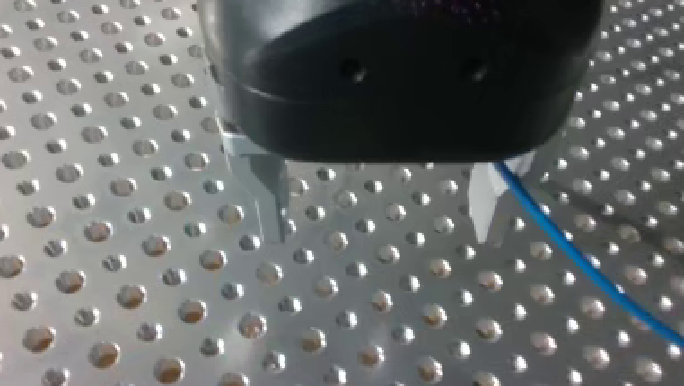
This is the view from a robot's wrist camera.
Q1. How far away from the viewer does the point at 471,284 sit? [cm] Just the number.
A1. 20.3

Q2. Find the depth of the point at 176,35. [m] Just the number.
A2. 0.253

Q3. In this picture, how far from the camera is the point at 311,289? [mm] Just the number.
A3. 191

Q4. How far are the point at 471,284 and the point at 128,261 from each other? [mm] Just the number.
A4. 123

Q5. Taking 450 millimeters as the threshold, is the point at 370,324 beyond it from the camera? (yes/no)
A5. No

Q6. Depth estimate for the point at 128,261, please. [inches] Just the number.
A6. 7.3

